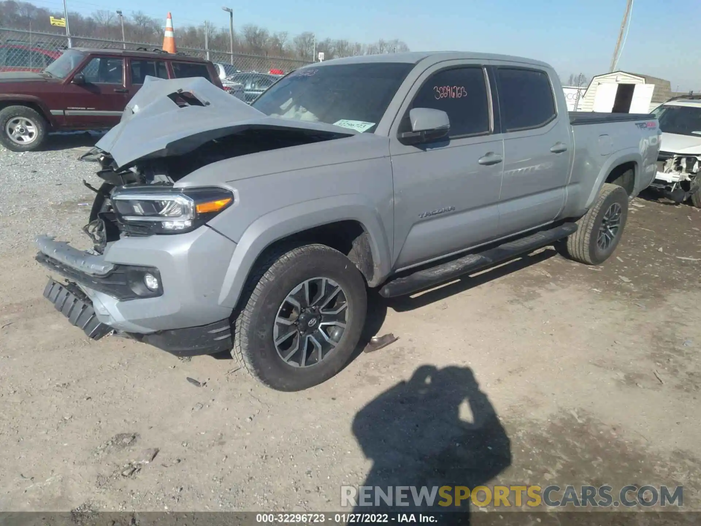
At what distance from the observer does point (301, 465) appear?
8.63ft

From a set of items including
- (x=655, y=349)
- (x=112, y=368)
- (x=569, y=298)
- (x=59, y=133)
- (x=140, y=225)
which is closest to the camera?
(x=140, y=225)

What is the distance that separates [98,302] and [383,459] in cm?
174

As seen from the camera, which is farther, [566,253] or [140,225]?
[566,253]

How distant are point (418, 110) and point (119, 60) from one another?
891cm

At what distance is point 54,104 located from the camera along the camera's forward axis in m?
9.37

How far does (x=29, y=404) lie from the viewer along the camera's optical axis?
2.93 m

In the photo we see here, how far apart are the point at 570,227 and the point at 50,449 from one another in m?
4.52

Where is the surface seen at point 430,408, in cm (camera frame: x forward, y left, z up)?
(311, -48, -88)

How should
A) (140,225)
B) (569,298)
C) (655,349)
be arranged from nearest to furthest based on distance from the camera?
(140,225) → (655,349) → (569,298)

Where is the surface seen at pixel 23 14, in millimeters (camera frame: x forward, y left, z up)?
(18562, 11802, 8992)

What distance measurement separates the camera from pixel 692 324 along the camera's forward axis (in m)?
4.38

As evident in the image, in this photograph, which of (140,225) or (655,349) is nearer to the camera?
(140,225)

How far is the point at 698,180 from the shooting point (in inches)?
338

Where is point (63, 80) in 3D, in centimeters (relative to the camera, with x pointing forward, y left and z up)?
(948, 529, 336)

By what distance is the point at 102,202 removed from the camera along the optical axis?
346 cm

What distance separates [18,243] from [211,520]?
4131mm

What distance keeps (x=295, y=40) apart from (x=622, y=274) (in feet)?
73.3

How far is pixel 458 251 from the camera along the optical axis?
3.94 meters

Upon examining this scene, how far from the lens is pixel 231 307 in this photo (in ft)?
8.81

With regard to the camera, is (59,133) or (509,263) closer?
(509,263)

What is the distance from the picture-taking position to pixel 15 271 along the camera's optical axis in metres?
4.53

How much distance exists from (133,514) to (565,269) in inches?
187
